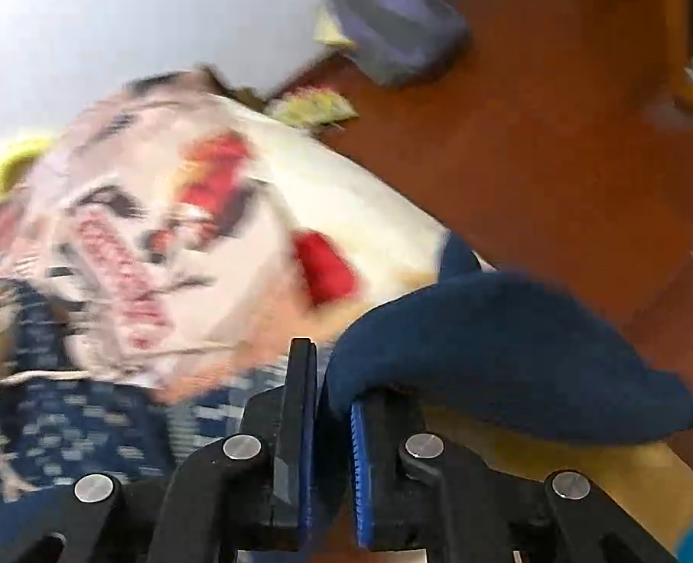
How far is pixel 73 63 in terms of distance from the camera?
109.9 centimetres

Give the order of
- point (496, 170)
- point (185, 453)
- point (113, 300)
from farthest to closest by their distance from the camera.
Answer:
point (496, 170), point (113, 300), point (185, 453)

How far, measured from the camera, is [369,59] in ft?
3.97

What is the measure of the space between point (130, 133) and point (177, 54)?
82.9cm

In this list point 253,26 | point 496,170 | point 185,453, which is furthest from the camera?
point 253,26

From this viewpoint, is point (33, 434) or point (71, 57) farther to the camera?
point (71, 57)

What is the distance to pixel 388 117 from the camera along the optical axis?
3.905 feet

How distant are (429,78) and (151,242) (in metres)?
0.99

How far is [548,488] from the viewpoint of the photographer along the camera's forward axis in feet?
0.23

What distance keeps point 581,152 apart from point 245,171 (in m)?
0.73

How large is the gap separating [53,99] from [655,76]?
1.64m

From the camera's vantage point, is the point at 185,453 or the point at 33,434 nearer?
the point at 185,453

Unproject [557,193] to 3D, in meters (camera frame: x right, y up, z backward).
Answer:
(0.416, 0.165, -0.850)

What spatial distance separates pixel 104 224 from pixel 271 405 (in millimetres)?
492

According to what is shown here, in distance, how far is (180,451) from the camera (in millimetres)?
283

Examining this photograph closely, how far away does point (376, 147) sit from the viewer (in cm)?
115.0

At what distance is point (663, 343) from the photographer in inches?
24.34

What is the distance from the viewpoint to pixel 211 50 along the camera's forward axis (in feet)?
4.16

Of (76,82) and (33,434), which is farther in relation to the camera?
(76,82)

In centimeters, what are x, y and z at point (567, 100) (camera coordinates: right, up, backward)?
(52.1, 40.8, -95.4)

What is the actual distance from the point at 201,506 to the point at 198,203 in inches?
17.64

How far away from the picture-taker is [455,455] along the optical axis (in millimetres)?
77

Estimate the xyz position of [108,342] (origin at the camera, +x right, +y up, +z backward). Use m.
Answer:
(-0.210, -0.058, -0.382)
